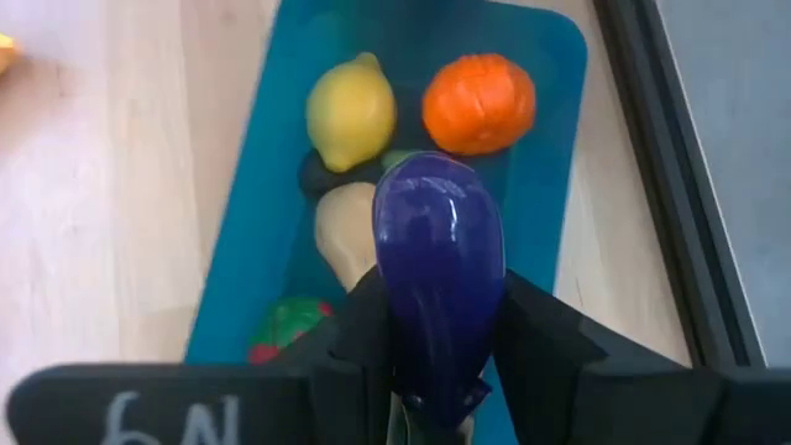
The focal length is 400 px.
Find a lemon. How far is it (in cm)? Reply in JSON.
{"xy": [352, 111], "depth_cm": 18.2}
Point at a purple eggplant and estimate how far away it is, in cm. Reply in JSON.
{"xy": [439, 247], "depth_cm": 7.7}
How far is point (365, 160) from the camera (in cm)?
19.6
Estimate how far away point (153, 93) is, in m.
0.229
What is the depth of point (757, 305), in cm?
19.6
